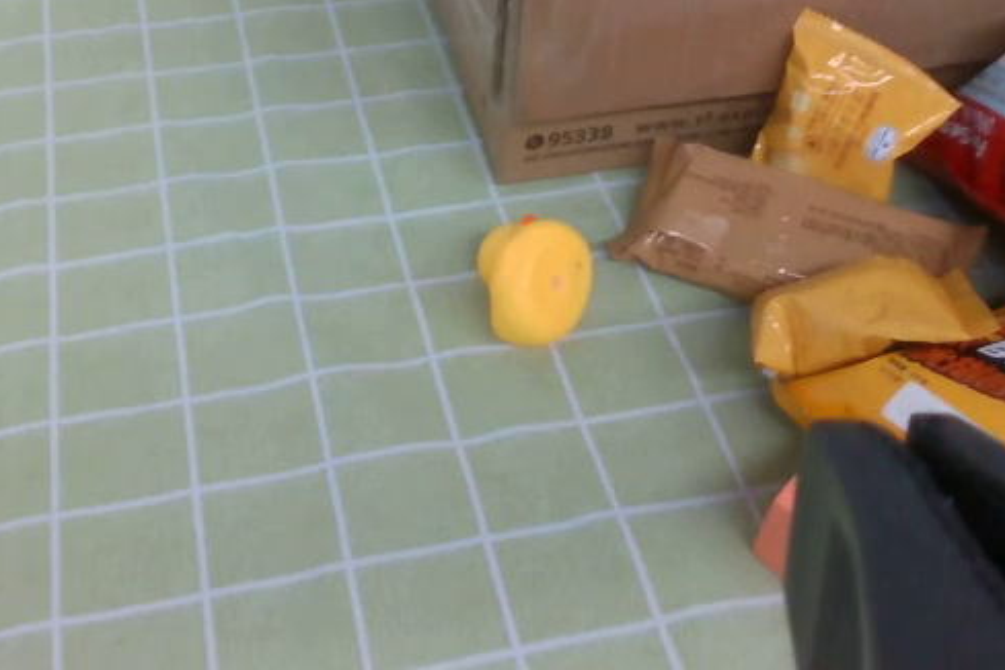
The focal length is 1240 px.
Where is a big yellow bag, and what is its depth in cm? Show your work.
Position in the image: (858, 105)
Opposite edges: (836, 183), (881, 49)
Size in the image = √((881 - 836)² + (183 - 49)²) = 141 px
True size ≈ 5.7 cm
Distance from the camera = focal length · true size / size in the image = 1240 · 5.7 / 141 = 50.1 cm
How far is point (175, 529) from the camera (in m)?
0.433
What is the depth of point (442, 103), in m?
0.597
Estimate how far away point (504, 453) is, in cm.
45.5
